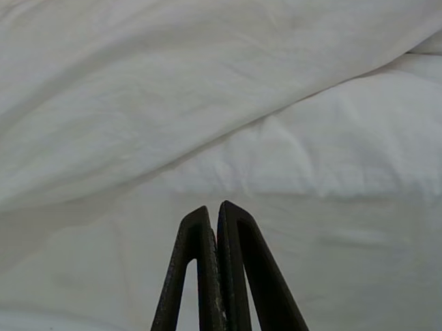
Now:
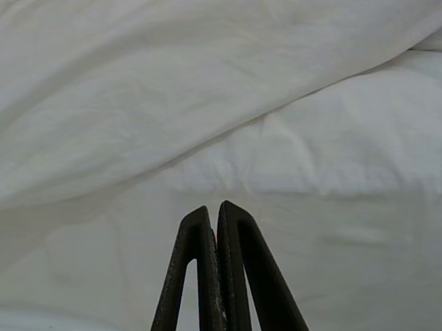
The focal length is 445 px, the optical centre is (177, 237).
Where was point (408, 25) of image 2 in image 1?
[406, 28]
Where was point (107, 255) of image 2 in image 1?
[107, 256]
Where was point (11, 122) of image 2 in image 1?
[13, 124]
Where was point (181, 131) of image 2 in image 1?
[180, 133]
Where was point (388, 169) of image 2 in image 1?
[386, 171]
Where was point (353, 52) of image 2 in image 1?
[351, 55]
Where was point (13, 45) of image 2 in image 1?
[15, 49]
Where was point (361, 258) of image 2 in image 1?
[360, 259]
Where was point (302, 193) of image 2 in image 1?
[301, 194]
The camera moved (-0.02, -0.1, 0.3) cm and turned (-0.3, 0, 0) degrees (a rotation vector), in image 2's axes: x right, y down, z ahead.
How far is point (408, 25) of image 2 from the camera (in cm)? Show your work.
In image 1: (406, 28)
Lens distortion: small
With the camera's turn undone = (406, 28) rotated by (0.3, 0, 0) degrees = (407, 25)
Shift in x = 407 - 408 = -1 px, too small to triangulate
Depth ≈ 45.7 cm
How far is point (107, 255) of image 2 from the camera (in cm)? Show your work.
In image 1: (107, 256)
Lens distortion: small
With the camera's turn undone = (107, 256) rotated by (0.3, 0, 0) degrees = (107, 254)
Shift in y = 254 - 255 = -1 px, too small to triangulate
Depth ≈ 45.4 cm
